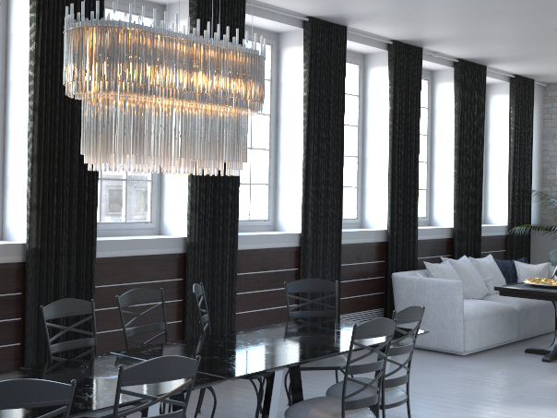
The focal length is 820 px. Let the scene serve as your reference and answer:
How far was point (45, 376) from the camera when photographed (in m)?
3.87

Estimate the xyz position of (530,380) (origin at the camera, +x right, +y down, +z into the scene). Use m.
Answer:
(2.20, 1.50, 7.33)

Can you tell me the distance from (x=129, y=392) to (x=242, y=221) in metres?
4.79

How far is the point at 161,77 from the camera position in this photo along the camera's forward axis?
385cm

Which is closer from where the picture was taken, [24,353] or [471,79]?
[24,353]

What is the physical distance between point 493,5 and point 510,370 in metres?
3.33

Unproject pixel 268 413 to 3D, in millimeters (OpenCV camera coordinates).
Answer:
(-53, 1071, 4322)

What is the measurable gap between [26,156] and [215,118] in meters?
1.99

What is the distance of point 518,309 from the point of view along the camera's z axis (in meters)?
9.21

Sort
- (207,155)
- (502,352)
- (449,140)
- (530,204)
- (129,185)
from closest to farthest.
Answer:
(207,155), (129,185), (502,352), (449,140), (530,204)

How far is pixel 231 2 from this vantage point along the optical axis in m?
7.01

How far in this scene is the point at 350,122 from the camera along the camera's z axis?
30.2 ft

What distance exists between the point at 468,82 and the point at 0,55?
252 inches

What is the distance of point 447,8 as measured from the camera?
7494 mm

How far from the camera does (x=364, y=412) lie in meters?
4.39

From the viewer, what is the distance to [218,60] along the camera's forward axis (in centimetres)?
415

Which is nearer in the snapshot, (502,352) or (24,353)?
(24,353)

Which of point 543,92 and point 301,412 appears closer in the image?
point 301,412

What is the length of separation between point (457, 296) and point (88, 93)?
5353 mm

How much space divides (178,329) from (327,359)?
1.52 metres

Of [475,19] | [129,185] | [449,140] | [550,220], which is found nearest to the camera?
[129,185]

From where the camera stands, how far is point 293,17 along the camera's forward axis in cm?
781

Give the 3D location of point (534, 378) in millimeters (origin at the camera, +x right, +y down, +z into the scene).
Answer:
(2255, 1495, 7404)
